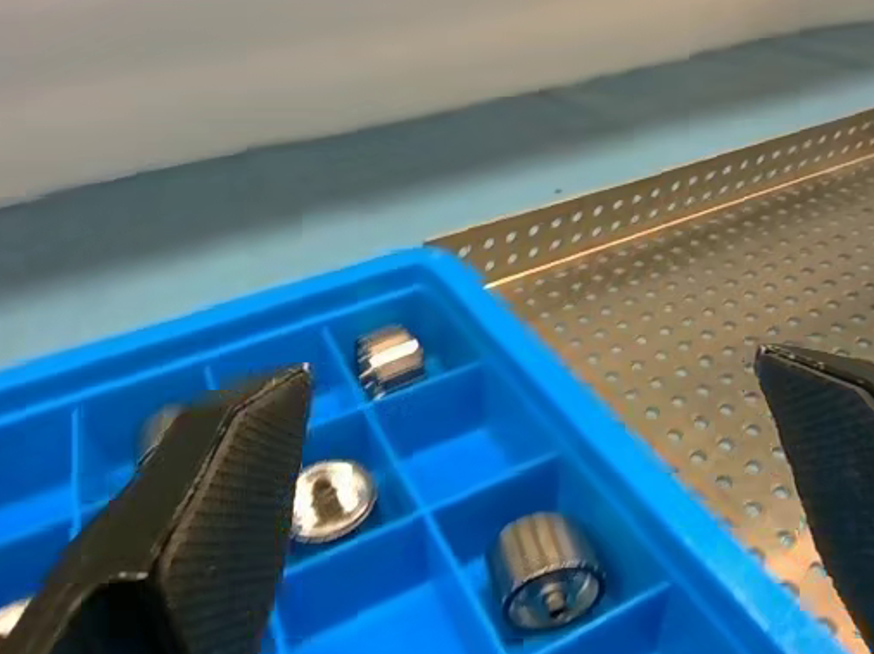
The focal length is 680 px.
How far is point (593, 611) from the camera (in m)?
0.215
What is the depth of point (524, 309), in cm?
37.1
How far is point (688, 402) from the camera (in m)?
0.309
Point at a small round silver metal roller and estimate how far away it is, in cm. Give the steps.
Pixel: (543, 563)
Edge pixels: (517, 520), (568, 622)
Span in the image = sqrt((568 - 517)^2 + (622 - 520)^2) = 114 px
Physical span: about 3.5 cm
Distance from the camera = focal length * physical span / span in the image = 680 * 3.5 / 114 = 20.9 cm
